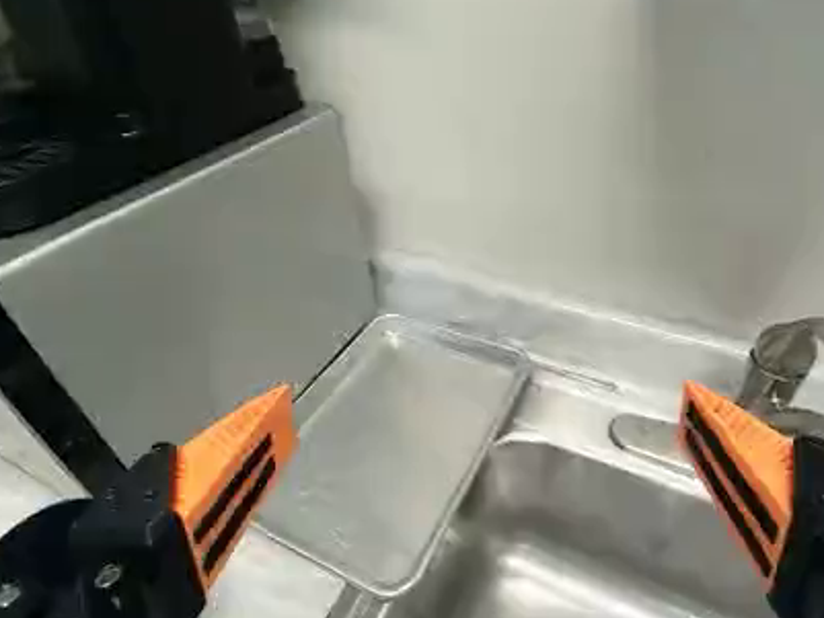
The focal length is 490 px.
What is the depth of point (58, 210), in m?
0.330
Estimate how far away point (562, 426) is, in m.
0.585
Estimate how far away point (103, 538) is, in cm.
10.4
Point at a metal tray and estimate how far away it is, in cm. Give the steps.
Location: (403, 417)
Opposite edges: (319, 563), (445, 330)
Apparent span = √((445 − 319)² + (563 − 330)²) = 265 px
Real span ≈ 31.8 cm
Depth = focal length × real span ÷ apparent span = 490 × 31.8 ÷ 265 = 58.8 cm
